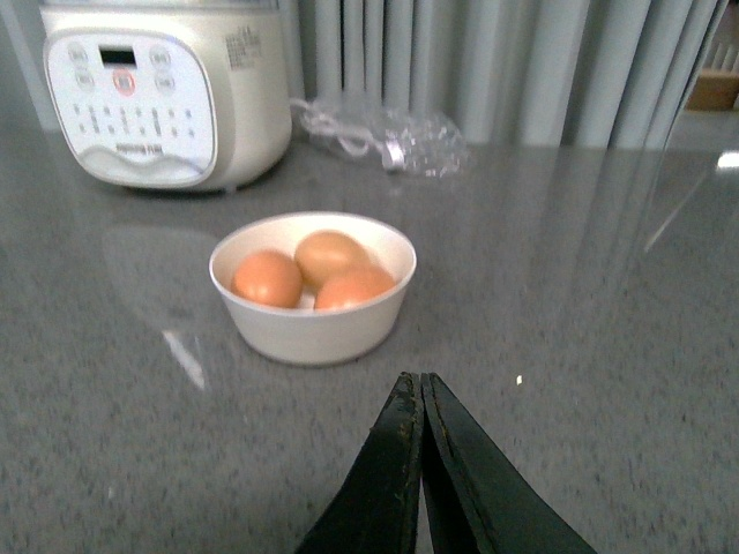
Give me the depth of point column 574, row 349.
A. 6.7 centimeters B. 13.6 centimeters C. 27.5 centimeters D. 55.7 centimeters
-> C
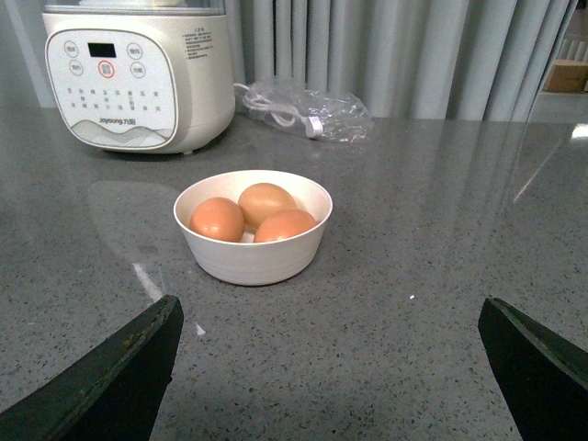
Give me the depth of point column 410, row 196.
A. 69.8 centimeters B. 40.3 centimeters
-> B
